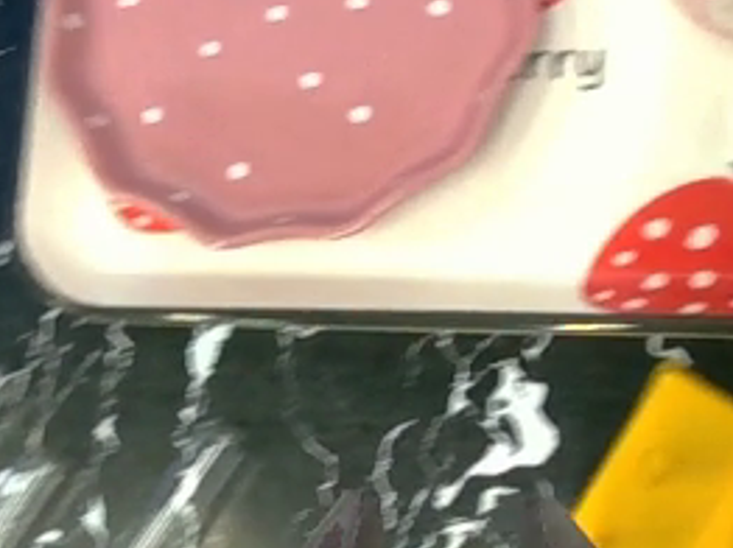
Along the camera's viewing axis, point [202, 431] is 17 inches out.
Point [37, 384] is at a depth of 18 inches.
Of the pair point [574, 482] and point [135, 18], the one farther out is point [135, 18].
Along the camera's viewing axis, point [160, 121] is 18 inches out.
The estimated depth of point [74, 171] from the camera is 18 inches.
The straight-line distance between point [574, 482] and point [160, 121] is 8 inches.
A string stretched from point [135, 18] to point [74, 171] would measure 3 inches.
